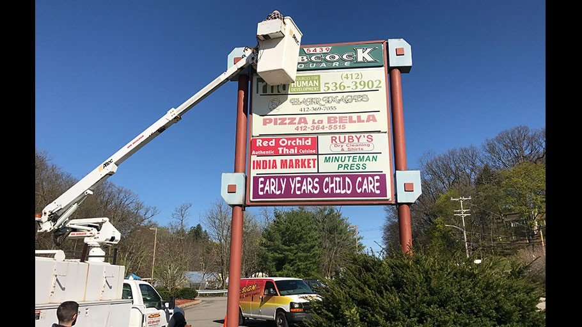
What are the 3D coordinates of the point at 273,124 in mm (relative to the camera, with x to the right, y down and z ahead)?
(-351, -778, 7676)

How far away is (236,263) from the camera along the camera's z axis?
7.29 metres

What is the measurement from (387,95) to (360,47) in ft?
3.84

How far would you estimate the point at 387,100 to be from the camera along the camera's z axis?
743 cm

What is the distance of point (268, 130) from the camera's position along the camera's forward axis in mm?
7664

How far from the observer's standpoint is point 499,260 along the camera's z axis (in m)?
5.57

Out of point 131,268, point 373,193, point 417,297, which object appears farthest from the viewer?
point 131,268

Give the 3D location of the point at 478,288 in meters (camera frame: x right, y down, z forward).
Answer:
(2.35, 1.57, 4.83)

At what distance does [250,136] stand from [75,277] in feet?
12.8

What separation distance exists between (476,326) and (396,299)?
94cm

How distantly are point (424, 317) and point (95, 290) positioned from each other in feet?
18.5

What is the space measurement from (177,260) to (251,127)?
33.4m

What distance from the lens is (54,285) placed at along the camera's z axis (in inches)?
231

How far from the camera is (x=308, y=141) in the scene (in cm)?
743

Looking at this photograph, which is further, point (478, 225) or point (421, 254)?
point (478, 225)

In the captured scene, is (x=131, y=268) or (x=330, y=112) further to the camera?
(x=131, y=268)

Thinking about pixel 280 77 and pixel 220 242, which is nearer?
pixel 280 77

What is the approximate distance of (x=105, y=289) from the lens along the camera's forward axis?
23.8 feet

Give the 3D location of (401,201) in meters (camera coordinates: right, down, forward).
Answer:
(1.98, 0.67, 6.88)

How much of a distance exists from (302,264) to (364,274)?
3432cm

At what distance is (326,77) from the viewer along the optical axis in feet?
25.3

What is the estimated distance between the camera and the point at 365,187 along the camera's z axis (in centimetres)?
701

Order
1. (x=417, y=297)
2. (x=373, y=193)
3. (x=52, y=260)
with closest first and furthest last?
(x=417, y=297) < (x=52, y=260) < (x=373, y=193)
